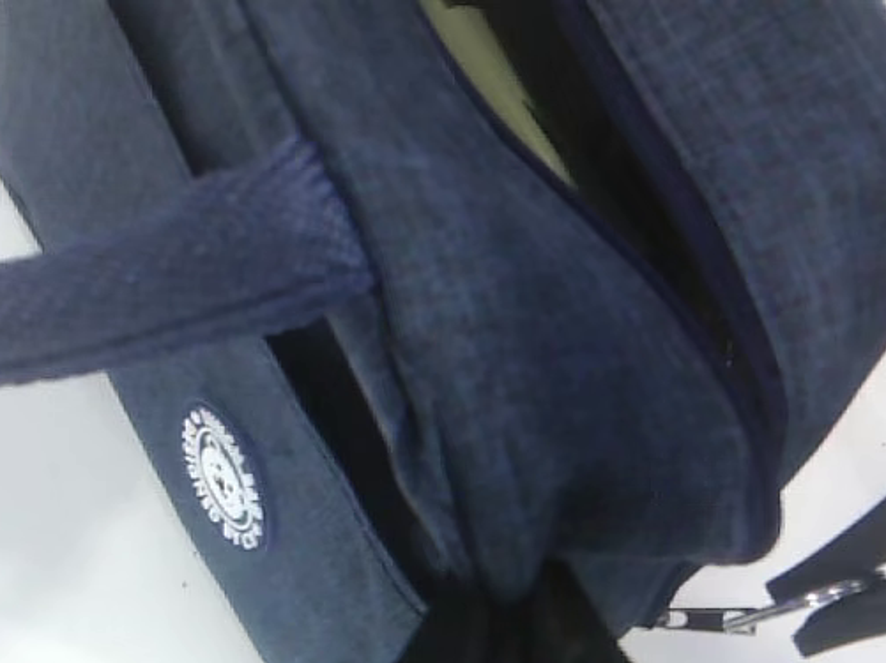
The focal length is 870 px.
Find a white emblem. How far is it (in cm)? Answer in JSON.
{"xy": [223, 481], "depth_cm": 14.7}
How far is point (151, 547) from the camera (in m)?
0.22
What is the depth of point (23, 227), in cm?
25.2
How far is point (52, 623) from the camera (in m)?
0.21
